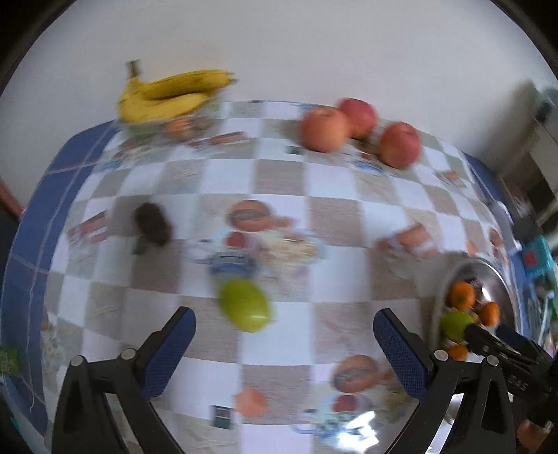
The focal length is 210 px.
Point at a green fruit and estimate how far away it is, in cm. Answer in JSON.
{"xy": [454, 323], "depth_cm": 17.6}
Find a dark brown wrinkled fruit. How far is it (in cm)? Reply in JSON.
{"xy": [150, 219], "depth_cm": 19.9}
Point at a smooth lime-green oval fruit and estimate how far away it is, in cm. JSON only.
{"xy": [244, 305], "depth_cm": 16.7}
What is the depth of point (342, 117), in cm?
26.2
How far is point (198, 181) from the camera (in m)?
0.255
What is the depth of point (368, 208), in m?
0.255
